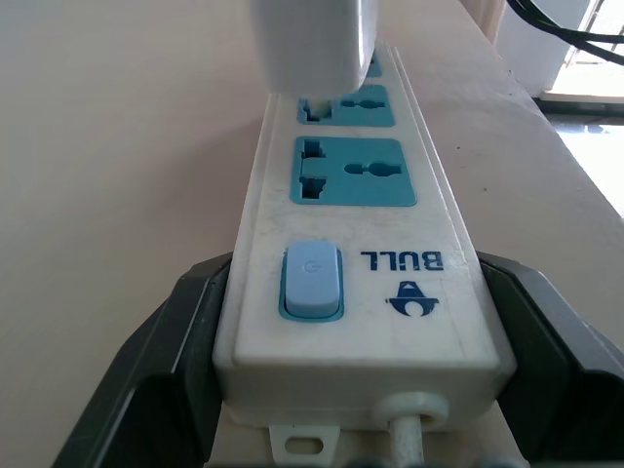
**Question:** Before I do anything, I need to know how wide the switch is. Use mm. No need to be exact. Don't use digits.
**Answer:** Eleven millimetres

